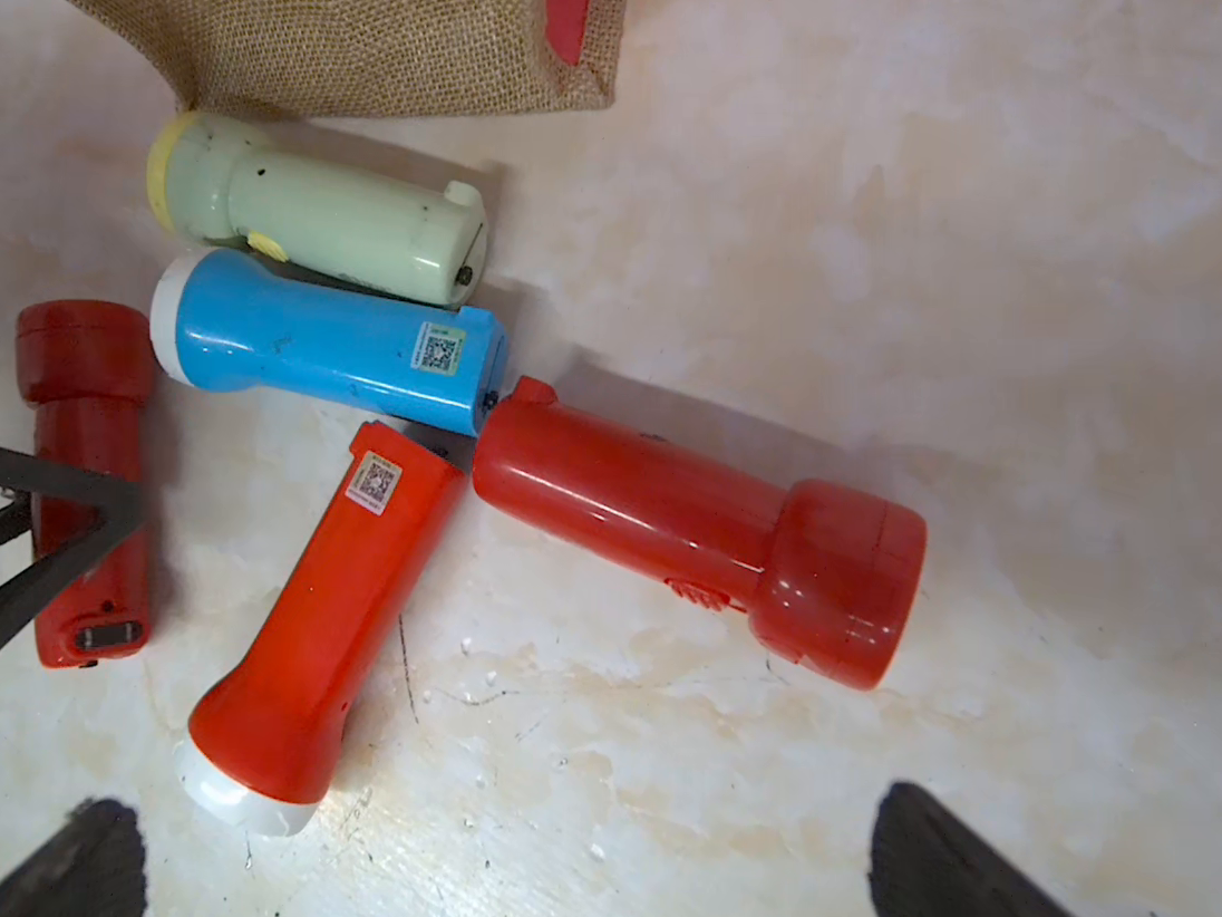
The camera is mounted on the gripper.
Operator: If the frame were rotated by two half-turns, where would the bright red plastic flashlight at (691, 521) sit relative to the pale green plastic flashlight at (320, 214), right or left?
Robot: right
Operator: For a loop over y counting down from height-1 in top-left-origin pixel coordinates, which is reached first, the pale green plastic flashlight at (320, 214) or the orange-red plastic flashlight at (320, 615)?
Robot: the orange-red plastic flashlight
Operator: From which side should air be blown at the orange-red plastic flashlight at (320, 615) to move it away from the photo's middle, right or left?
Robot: right
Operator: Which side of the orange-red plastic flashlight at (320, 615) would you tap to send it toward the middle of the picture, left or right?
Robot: left
